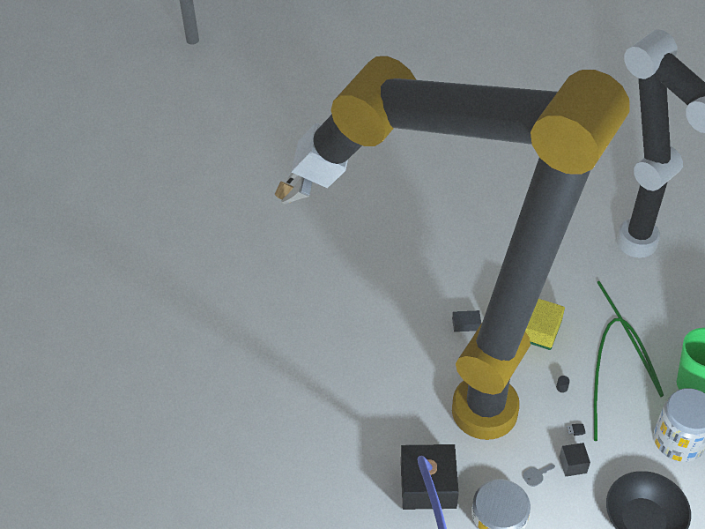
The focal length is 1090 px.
- the block located at (x=575, y=459) z-depth: 1.7 m
- true distance the can located at (x=500, y=505) to the plug located at (x=576, y=429): 0.2 m
- the plug located at (x=576, y=429) depth from viewpoint: 1.7 m
